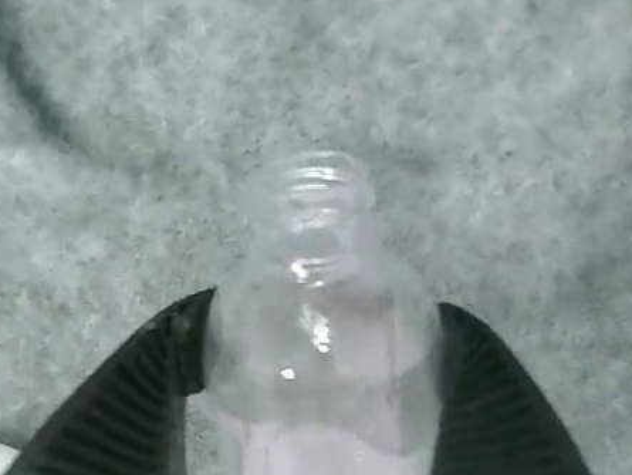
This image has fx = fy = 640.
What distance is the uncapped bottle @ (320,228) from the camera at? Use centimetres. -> Roughly 11.7cm from the viewpoint.
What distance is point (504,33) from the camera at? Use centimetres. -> Roughly 10.8cm from the viewpoint.
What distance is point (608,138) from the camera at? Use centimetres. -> Roughly 11.5cm from the viewpoint.
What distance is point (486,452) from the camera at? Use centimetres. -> Roughly 9.2cm from the viewpoint.
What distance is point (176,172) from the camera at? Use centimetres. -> Roughly 12.2cm from the viewpoint.
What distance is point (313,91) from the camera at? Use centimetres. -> Roughly 11.4cm from the viewpoint.
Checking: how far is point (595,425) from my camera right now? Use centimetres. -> Close to 14.7cm.
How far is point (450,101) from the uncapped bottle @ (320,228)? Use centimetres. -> Best guess: 3.3cm.
